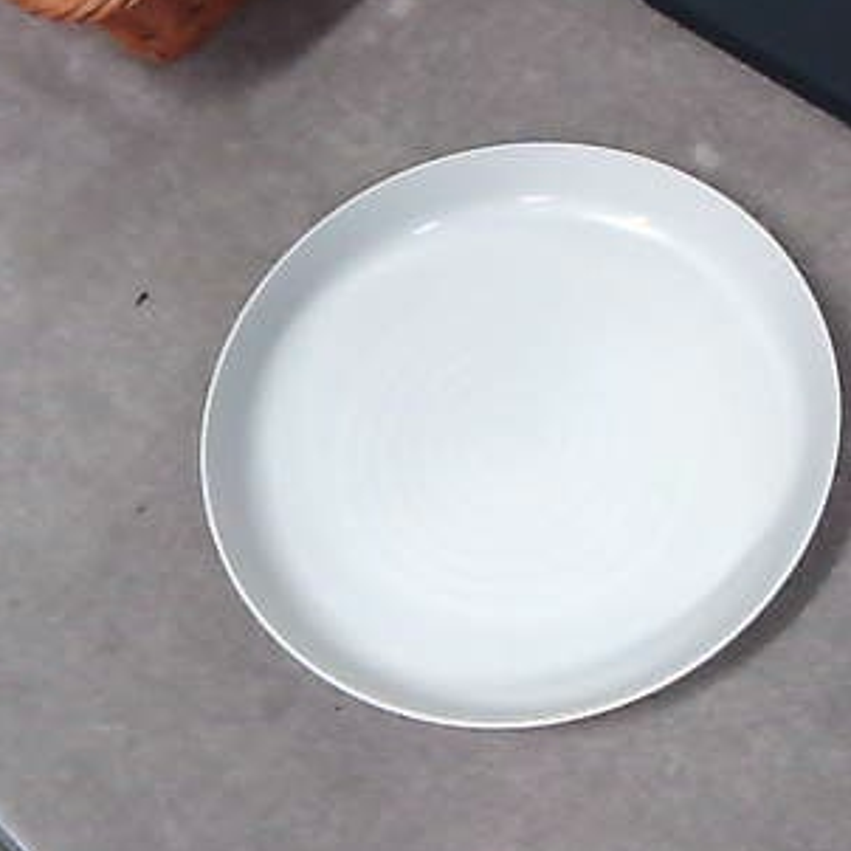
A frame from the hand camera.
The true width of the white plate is 18 centimeters.
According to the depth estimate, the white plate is 38 centimeters from the camera.
